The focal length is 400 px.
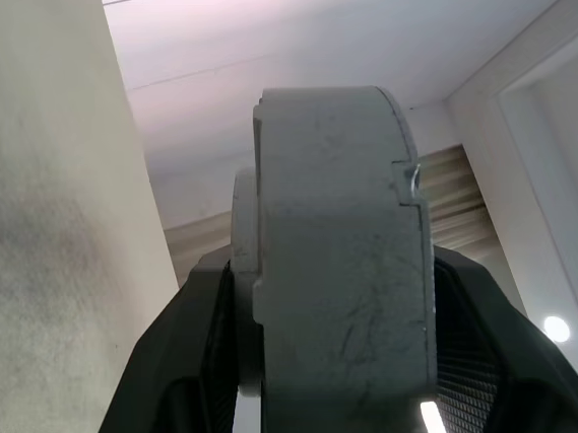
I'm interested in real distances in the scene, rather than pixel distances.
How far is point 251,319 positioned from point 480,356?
1.58 inches

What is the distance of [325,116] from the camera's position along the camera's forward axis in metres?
0.080

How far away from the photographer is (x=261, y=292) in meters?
0.066

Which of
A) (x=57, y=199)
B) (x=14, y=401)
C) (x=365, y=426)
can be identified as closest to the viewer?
(x=365, y=426)

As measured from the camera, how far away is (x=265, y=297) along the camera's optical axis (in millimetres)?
66

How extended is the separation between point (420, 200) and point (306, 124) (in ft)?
0.087

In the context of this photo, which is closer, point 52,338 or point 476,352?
point 476,352

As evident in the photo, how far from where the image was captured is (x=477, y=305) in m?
0.067

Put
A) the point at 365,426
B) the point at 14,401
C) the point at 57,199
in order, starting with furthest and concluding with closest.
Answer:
the point at 57,199 > the point at 14,401 > the point at 365,426

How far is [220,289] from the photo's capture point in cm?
7.4

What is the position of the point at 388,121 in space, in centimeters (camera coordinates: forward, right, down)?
(7.8, 1.9, -1.9)

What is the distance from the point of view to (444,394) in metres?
0.074

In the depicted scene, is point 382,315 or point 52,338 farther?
point 52,338

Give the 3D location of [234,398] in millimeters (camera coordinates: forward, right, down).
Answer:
(76, -10, 35)

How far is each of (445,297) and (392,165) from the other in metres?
0.027

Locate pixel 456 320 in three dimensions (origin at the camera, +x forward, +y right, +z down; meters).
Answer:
(0.070, 0.029, 0.018)

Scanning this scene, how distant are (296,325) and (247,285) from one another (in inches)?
0.65

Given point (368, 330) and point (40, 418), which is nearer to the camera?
point (368, 330)

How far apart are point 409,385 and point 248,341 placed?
0.031m

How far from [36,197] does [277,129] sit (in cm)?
25.0

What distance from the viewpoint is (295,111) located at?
8.0 centimetres

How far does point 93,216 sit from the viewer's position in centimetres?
36.5

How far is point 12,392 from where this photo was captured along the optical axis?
18.4cm
